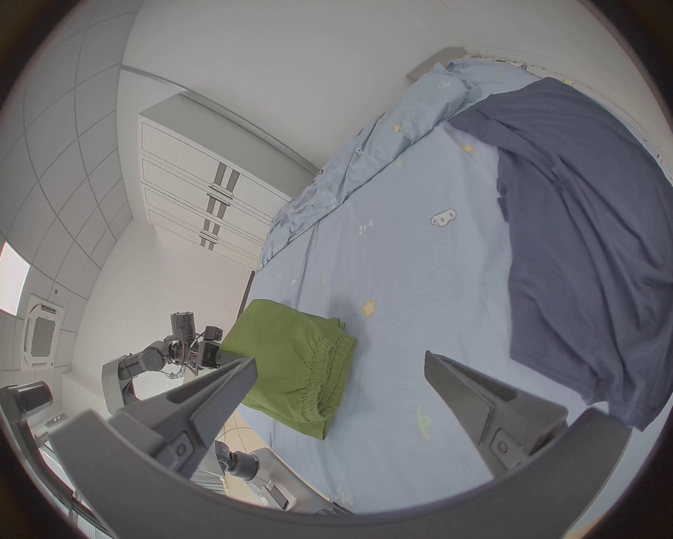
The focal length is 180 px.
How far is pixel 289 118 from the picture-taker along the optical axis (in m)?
1.23

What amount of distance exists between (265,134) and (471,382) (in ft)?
6.40

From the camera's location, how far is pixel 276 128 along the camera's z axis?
1.32m

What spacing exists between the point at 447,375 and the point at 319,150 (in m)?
1.86

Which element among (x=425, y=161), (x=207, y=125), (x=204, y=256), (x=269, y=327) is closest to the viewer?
(x=269, y=327)

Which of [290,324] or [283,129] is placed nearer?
[290,324]

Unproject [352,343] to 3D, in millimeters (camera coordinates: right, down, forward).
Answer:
(34, 147, 351)

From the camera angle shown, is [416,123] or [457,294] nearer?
[457,294]

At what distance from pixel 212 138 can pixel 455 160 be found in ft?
5.33

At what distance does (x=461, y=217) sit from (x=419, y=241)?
0.314 feet

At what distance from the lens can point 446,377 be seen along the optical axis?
0.216 feet

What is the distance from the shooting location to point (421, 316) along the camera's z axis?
27.9cm

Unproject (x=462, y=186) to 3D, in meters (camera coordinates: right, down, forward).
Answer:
(0.256, -0.169, 0.300)

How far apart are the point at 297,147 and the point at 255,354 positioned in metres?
1.77

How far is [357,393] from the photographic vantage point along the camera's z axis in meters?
0.30

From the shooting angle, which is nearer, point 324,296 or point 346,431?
point 346,431

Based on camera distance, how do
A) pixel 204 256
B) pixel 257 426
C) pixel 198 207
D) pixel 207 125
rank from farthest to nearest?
1. pixel 204 256
2. pixel 198 207
3. pixel 207 125
4. pixel 257 426

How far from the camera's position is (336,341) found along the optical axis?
1.123 ft

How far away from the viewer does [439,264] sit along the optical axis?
0.956 ft

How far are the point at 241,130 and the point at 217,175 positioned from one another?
1.609ft

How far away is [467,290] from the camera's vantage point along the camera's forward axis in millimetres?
235

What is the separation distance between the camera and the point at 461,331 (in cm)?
21.9

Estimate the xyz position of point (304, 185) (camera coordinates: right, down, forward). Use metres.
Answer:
(-0.287, -0.769, 1.557)
